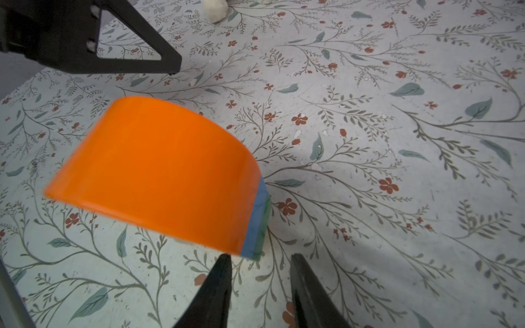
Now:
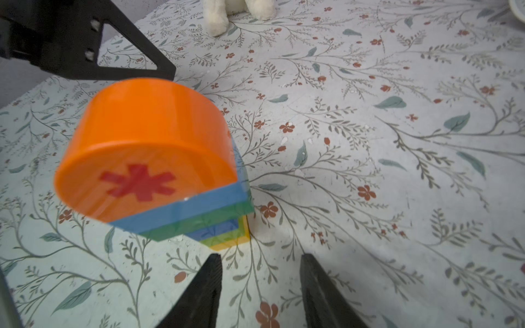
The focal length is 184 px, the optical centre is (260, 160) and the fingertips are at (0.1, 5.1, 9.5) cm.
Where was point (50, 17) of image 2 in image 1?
[43, 2]
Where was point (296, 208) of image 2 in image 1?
[316, 205]
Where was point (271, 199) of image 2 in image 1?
[289, 195]
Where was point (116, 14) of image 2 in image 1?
[119, 1]
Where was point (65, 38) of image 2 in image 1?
[64, 26]
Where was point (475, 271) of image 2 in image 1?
[506, 263]
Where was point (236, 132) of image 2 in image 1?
[246, 126]
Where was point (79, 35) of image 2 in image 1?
[79, 23]
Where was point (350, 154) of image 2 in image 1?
[369, 146]
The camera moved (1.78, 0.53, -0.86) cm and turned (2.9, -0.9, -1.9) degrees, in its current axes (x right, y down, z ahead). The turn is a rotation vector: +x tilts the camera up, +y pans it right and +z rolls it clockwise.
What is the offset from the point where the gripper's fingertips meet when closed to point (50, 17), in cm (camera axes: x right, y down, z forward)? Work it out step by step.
In image 1: (43, 2)
Lens distortion: small, but non-square pixels can throw off triangulation
Estimated depth ≈ 12.4 cm
Right of the camera ≈ -14.2 cm
Down from the camera ≈ -9.1 cm
Offset = (right, down, depth) - fingertips = (-14.2, -9.1, 12.4) - (0.1, 5.1, 9.5) = (-14.3, -14.2, 2.9) cm
Between the fingers? no
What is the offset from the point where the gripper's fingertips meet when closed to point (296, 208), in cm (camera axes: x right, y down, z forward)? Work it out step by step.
In image 1: (316, 205)
Lens distortion: small
Corrected for the turn = (316, 205) rotated by (-2.9, 0.9, 1.9) degrees = (318, 217)
Disparity in x = 318 - 296 = 22 px
Pixels from centre = 318 - 260 = 58 px
Depth = (focal length × move right - pixels from centre × move ahead) / disparity = (184 × 1.78 - 58 × (-0.86)) / 22 = (327.52 - (-49.88)) / 22 = 377.4 / 22 = 17.2 cm
Right of the camera ≈ 3.4 cm
Down from the camera ≈ 4.2 cm
Offset = (right, down, depth) - fingertips = (3.4, 4.2, 17.2) - (0.1, 5.1, 9.5) = (3.3, -0.9, 7.7) cm
Between the fingers? no
